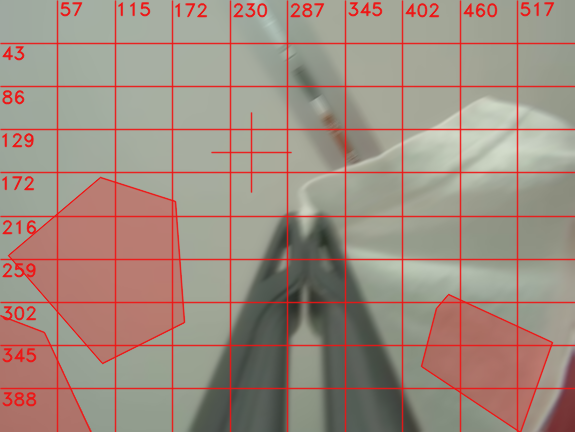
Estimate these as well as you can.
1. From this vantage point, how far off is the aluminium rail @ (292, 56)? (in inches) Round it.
20in
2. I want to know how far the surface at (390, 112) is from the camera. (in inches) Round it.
21in
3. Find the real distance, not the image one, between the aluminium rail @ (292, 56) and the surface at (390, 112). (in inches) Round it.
6in
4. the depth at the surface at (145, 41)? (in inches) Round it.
18in
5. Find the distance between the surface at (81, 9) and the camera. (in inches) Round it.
18in
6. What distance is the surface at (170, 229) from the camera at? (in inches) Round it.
20in
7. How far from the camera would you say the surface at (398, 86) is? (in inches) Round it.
21in
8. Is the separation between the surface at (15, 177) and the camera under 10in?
no
